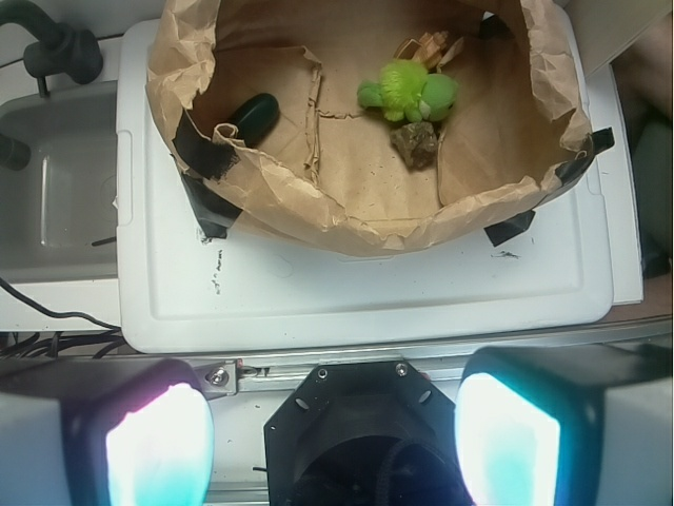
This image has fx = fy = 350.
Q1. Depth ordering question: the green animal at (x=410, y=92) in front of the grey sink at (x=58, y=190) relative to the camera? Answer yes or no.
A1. yes

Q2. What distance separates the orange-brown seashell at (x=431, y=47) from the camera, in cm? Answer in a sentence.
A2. In camera coordinates, the orange-brown seashell at (x=431, y=47) has a depth of 26.7 cm.

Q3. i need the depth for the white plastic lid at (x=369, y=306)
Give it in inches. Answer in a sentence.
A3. The z-distance from the camera to the white plastic lid at (x=369, y=306) is 10.8 in.

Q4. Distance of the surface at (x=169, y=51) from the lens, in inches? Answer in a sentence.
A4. From the viewpoint of this photo, the surface at (x=169, y=51) is 7.2 in away.

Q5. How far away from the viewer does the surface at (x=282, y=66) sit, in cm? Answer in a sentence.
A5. Along the camera's viewing axis, the surface at (x=282, y=66) is 28.7 cm out.

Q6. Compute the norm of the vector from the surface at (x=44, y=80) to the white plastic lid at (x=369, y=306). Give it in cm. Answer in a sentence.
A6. The estimated distance from the white plastic lid at (x=369, y=306) to the surface at (x=44, y=80) is 36.7 cm.

